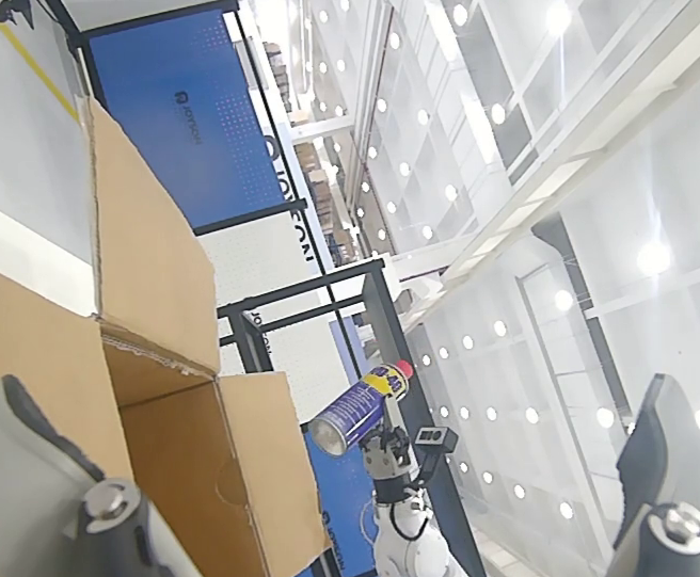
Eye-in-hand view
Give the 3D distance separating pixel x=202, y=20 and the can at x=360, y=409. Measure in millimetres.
approx. 3614 millimetres
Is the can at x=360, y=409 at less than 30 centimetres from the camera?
no
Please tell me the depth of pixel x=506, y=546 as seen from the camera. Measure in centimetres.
approx. 659.8 centimetres
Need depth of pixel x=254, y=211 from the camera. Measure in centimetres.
approx. 341.0 centimetres
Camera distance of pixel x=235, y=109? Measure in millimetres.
approx. 3509 millimetres
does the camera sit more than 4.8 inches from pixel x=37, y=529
no
